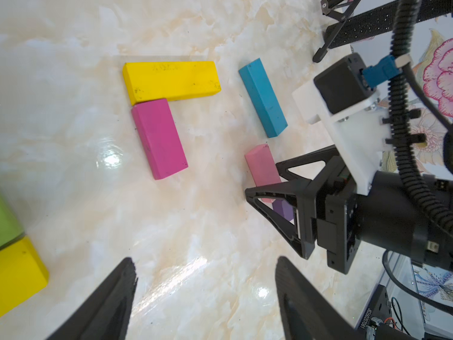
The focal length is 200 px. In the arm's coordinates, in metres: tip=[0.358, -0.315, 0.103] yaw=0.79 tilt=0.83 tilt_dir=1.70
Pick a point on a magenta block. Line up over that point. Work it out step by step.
Magenta block: pixel (159, 139)
Spot straight below the gripper: (147, 234)
Offset right in the picture ~ 0.002 m
Offset up in the picture ~ 0.073 m
Picture right, in the arm's axes = (cos(yaw), sin(yaw)) = (cos(0.79), sin(0.79)) = (0.704, 0.710)
Picture up, in the arm's axes = (-sin(yaw), cos(yaw)) = (-0.710, 0.704)
Move = offset right * picture right + offset up * picture up = 0.002 * (0.704, 0.710) + 0.073 * (-0.710, 0.704) = (-0.050, 0.053) m
Goal = tip + move = (0.358, -0.315) + (-0.050, 0.053) = (0.308, -0.262) m
Length of the move = sqrt((-0.050)**2 + 0.053**2) = 0.073 m
Lined up to begin with (within 0.02 m)? 0.073 >= 0.02, so no
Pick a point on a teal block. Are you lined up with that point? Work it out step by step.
Teal block: pixel (262, 97)
Spot straight below the gripper: (147, 234)
Offset right in the picture ~ 0.128 m
Offset up in the picture ~ 0.135 m
Picture right, in the arm's axes = (cos(yaw), sin(yaw)) = (cos(0.79), sin(0.79)) = (0.704, 0.710)
Picture up, in the arm's axes = (-sin(yaw), cos(yaw)) = (-0.710, 0.704)
Move = offset right * picture right + offset up * picture up = 0.128 * (0.704, 0.710) + 0.135 * (-0.710, 0.704) = (-0.006, 0.186) m
Goal = tip + move = (0.358, -0.315) + (-0.006, 0.186) = (0.352, -0.129) m
Length of the move = sqrt((-0.006)**2 + 0.186**2) = 0.186 m
Lined up (within 0.02 m)? 0.186 >= 0.02, so no
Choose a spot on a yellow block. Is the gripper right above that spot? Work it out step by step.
Yellow block: pixel (170, 78)
Spot straight below the gripper: (147, 234)
Offset right in the picture ~ 0.010 m
Offset up in the picture ~ 0.124 m
Picture right, in the arm's axes = (cos(yaw), sin(yaw)) = (cos(0.79), sin(0.79)) = (0.704, 0.710)
Picture up, in the arm's axes = (-sin(yaw), cos(yaw)) = (-0.710, 0.704)
Move = offset right * picture right + offset up * picture up = 0.010 * (0.704, 0.710) + 0.124 * (-0.710, 0.704) = (-0.081, 0.094) m
Goal = tip + move = (0.358, -0.315) + (-0.081, 0.094) = (0.277, -0.221) m
Length of the move = sqrt((-0.081)**2 + 0.094**2) = 0.124 m
Lined up (within 0.02 m)? 0.124 >= 0.02, so no
